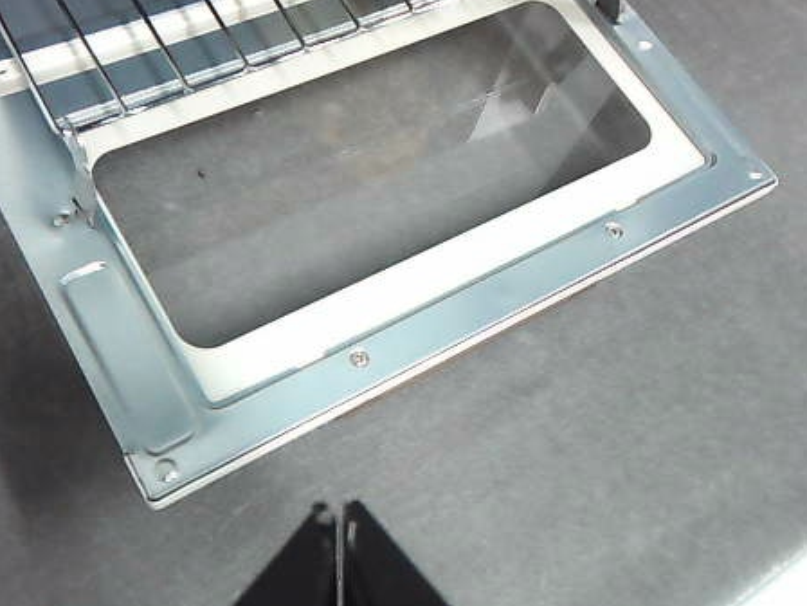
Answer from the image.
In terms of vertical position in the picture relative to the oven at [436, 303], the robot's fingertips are further down.
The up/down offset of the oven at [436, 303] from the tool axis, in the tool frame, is 2.3 cm down.
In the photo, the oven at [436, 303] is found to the right of the gripper.
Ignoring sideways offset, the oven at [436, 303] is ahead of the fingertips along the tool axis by 17.6 cm.
